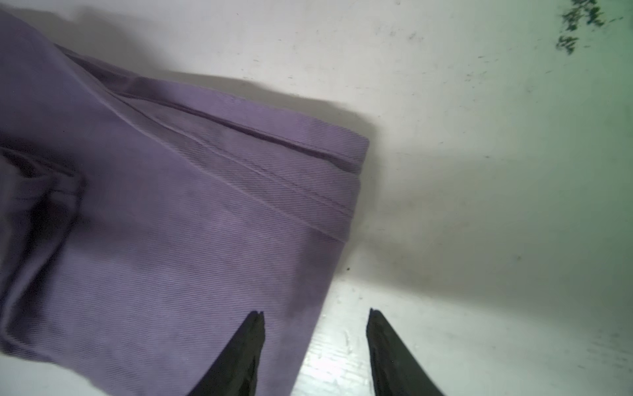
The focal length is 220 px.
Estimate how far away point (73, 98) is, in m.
0.155
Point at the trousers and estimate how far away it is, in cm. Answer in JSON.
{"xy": [205, 239], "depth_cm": 13.9}
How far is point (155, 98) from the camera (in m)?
0.147
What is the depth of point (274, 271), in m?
0.138
